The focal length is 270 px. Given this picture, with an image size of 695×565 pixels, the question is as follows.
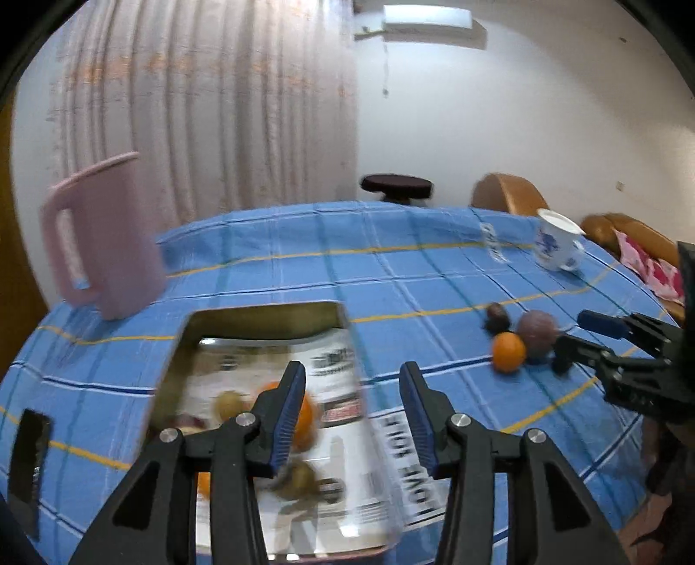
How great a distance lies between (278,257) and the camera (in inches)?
15.41

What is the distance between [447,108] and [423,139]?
0.412 metres

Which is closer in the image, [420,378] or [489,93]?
[420,378]

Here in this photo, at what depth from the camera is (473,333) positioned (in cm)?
26.8

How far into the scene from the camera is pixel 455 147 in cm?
208.0

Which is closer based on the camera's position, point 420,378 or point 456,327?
point 420,378

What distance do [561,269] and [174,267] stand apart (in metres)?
0.712

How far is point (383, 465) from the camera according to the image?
156mm

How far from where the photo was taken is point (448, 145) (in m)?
2.099

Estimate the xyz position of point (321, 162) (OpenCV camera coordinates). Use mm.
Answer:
(-229, -1095, 1928)

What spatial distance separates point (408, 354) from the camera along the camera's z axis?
24.3 centimetres

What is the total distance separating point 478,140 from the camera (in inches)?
77.11

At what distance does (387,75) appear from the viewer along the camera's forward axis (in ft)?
6.088

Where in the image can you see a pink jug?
[104,244]

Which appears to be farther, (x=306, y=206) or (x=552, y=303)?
(x=306, y=206)

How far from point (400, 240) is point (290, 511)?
397mm

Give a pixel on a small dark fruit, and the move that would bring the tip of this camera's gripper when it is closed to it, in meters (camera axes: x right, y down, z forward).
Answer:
(496, 315), offset (0.158, -0.017, 0.126)

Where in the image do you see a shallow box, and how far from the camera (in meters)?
[260,310], 0.232 meters

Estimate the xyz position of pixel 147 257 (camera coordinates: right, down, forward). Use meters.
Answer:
(-0.283, -0.058, 0.292)

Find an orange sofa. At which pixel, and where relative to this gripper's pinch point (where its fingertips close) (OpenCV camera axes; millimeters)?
(508, 196), offset (853, -592, 1051)

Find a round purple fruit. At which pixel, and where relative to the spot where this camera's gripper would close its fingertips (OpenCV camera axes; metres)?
(537,329), offset (0.183, -0.006, 0.082)

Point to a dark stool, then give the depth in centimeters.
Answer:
[398,187], 196.5 centimeters

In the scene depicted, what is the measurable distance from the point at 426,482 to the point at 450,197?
2666mm
